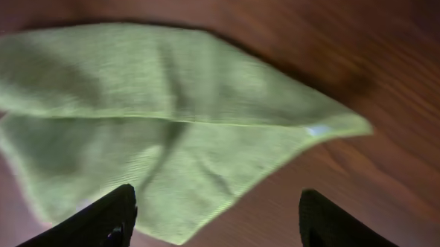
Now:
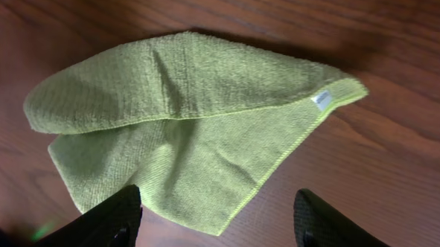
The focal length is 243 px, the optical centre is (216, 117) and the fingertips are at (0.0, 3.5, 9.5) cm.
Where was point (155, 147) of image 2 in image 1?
[137, 147]
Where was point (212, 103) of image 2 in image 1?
[218, 111]
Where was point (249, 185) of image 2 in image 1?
[224, 196]
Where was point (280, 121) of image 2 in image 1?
[270, 139]
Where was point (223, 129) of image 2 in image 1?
[212, 137]
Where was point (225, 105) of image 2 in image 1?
[231, 115]
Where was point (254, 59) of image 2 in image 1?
[267, 77]
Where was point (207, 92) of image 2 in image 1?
[215, 99]
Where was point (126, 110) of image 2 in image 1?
[113, 100]
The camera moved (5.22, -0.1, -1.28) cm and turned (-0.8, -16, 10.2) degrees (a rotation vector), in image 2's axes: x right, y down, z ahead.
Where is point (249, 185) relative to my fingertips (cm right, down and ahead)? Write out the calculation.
In image 1: (224, 196)
Lens distortion: small
Without the rotation = (224, 196) rotated by (0.8, 16, -10.2) degrees = (309, 188)
Parallax in x = 309 - 249 = 60 px
Pixels from centre = 309 - 216 = 93 px
Depth = (focal length · move right - pixels from centre · move ahead) / parallax = (243 · 5.22 - 93 · (-1.28)) / 60 = (1268.46 - (-119.04)) / 60 = 1387.5 / 60 = 23.1 cm
Right of the camera = (x - centre x) · depth / focal length = (249 - 216) · 23.1 / 243 = 3.1 cm
Down from the camera = (y - centre y) · depth / focal length = (185 - 117) · 23.1 / 243 = 6.5 cm
From the fingertips = (right, down, depth) - fingertips = (3.1, 6.5, 23.1) - (0.0, 3.5, 9.5) = (3.1, 3.0, 13.6) cm
Is that point where the fingertips would close? no
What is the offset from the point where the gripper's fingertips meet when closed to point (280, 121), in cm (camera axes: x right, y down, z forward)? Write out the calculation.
In image 1: (270, 139)
Lens distortion: small
Without the rotation = (270, 139) rotated by (0.8, 16, -10.2) degrees = (351, 120)
Parallax in x = 351 - 280 = 71 px
Pixels from centre = 351 - 216 = 135 px
Depth = (focal length · move right - pixels from centre · move ahead) / parallax = (243 · 5.22 - 135 · (-1.28)) / 71 = (1268.46 - (-172.8)) / 71 = 1441.26 / 71 = 20.3 cm
Right of the camera = (x - centre x) · depth / focal length = (280 - 216) · 20.3 / 243 = 5.3 cm
Down from the camera = (y - centre y) · depth / focal length = (121 - 117) · 20.3 / 243 = 0.3 cm
From the fingertips = (right, down, depth) - fingertips = (5.3, 0.3, 20.3) - (0.0, 3.5, 9.5) = (5.3, -3.2, 10.8) cm
Is that point where the fingertips would close? no
